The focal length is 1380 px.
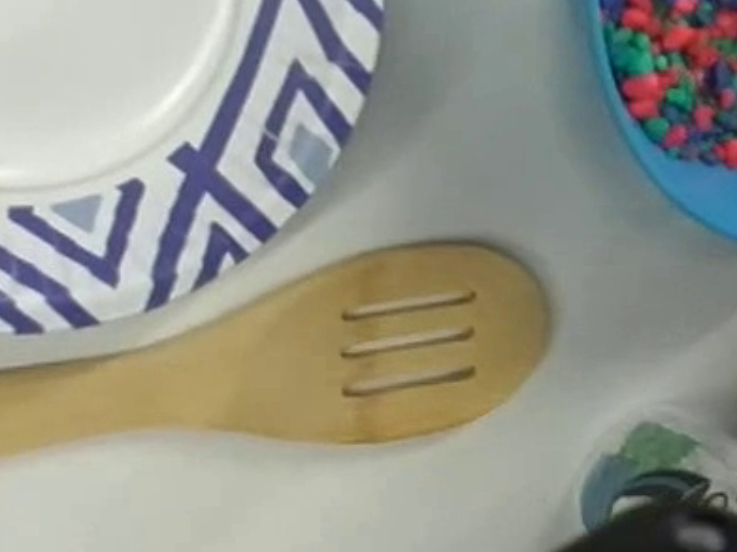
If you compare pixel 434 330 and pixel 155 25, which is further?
pixel 434 330

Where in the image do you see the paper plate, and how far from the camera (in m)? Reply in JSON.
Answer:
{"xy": [311, 29], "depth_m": 0.336}

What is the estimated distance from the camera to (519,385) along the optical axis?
1.389ft

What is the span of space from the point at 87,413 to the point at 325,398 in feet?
0.209

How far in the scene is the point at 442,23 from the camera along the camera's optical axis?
0.378m

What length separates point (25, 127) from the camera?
0.344m

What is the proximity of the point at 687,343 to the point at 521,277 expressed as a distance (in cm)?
7.9

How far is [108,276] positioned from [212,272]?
23 millimetres

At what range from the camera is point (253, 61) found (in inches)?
13.75

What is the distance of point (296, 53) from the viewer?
1.117ft

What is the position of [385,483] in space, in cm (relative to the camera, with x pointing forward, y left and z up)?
(42.7, -0.6, -6.3)

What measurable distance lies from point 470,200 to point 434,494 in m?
0.097

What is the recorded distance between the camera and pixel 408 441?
16.67 inches

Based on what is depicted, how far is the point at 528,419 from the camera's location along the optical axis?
1.441 feet

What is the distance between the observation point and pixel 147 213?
0.345 meters

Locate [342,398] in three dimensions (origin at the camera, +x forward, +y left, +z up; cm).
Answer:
(40.3, 0.7, -3.5)

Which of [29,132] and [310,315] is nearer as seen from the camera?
[29,132]

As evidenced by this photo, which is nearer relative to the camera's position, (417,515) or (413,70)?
(413,70)
